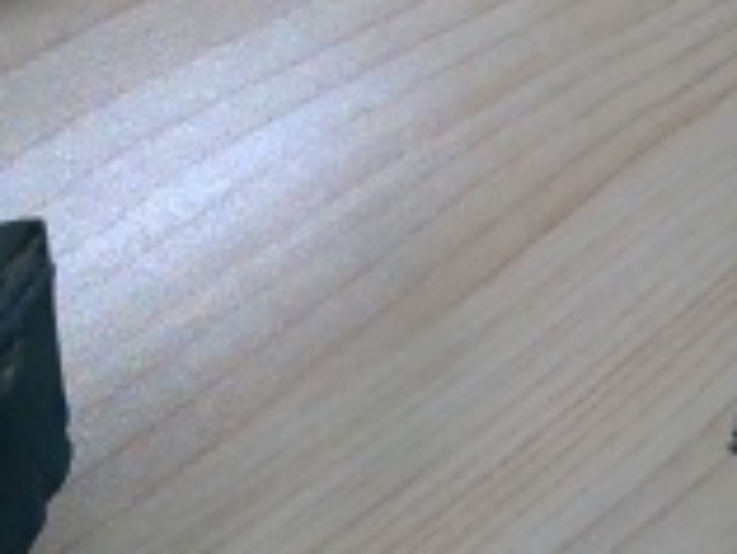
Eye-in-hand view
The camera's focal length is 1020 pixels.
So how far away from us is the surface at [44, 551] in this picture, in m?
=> approximately 0.119 meters
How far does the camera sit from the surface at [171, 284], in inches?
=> approximately 5.5 inches
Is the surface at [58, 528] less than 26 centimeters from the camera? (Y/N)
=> Y
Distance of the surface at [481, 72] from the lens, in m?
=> approximately 0.179 meters
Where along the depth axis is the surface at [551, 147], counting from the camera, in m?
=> approximately 0.178 meters
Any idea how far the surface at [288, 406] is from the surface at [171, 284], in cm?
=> approximately 2.3 centimeters
